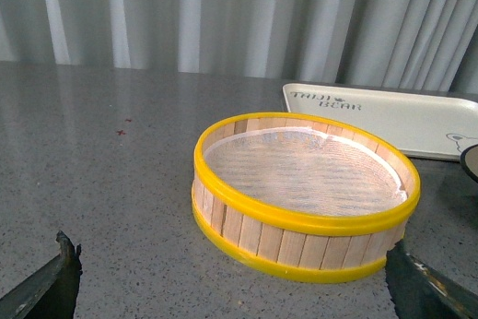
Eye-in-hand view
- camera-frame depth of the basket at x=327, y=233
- 11.1 inches.
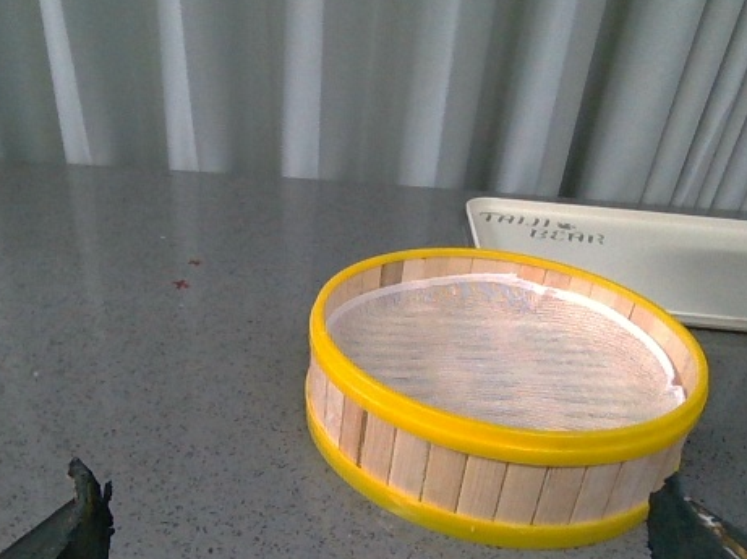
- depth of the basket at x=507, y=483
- 11.5 inches.
